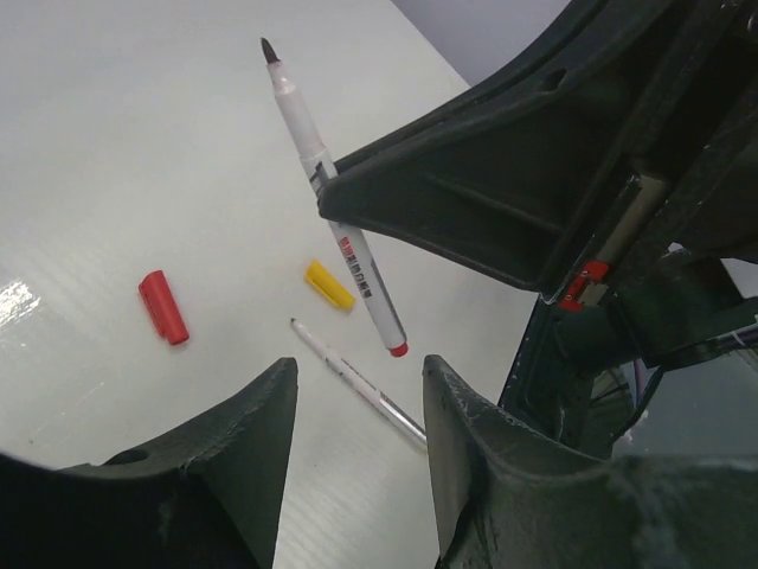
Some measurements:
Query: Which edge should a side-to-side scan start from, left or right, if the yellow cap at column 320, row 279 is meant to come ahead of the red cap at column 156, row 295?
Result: right
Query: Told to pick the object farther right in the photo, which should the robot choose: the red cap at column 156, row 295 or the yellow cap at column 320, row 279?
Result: the yellow cap
